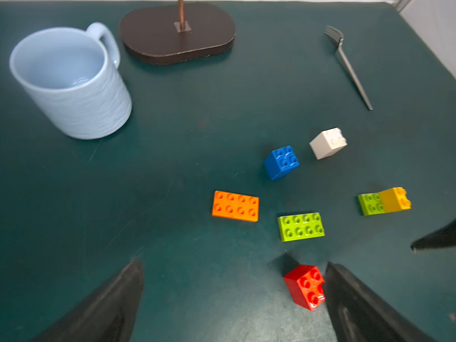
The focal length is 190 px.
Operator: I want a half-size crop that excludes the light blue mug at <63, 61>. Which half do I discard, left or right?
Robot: left
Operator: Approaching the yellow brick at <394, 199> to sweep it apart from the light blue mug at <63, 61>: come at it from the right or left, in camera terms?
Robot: left
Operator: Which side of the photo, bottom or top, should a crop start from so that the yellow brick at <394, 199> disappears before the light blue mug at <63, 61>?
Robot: bottom
